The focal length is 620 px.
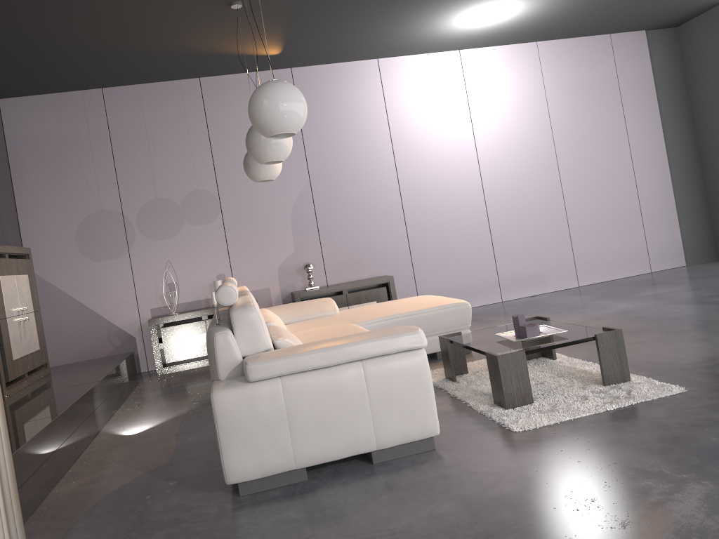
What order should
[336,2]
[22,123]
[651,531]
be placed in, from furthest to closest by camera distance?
[22,123] > [336,2] > [651,531]

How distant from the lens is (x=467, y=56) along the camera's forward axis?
7.32 meters

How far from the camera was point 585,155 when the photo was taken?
7567 mm

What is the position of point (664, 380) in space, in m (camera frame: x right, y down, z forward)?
(1.55, 0.72, 3.16)

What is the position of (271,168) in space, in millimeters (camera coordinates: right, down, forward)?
(-685, -544, 4832)

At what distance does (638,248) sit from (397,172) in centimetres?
317

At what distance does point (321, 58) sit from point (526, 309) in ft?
11.3

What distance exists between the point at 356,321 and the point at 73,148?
3824 mm

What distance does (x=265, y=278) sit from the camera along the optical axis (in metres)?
6.74

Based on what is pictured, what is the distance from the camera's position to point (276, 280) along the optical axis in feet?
22.2

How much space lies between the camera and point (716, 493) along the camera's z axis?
75.3 inches

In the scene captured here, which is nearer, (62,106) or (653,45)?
(62,106)

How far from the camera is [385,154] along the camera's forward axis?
7.07 meters

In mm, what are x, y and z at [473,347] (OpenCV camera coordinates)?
(629, 601, 3430)

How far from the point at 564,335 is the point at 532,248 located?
13.6ft

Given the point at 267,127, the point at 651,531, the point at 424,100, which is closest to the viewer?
the point at 651,531

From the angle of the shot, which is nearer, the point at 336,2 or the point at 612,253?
the point at 336,2

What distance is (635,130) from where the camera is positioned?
7709mm

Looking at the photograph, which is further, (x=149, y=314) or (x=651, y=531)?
(x=149, y=314)

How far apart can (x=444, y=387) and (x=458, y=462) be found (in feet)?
3.88

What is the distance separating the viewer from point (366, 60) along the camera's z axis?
7074mm

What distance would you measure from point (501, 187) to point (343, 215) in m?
1.92

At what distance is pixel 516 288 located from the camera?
24.0 feet
